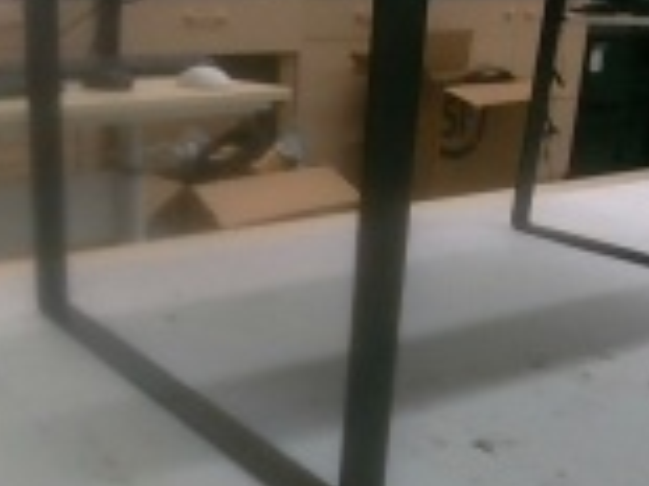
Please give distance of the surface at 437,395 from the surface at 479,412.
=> About 1.7cm
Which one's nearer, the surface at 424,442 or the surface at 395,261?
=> The surface at 395,261
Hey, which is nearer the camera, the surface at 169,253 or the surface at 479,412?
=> The surface at 479,412
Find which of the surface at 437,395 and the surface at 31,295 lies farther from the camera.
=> The surface at 31,295
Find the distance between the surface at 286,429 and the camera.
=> About 30.0cm
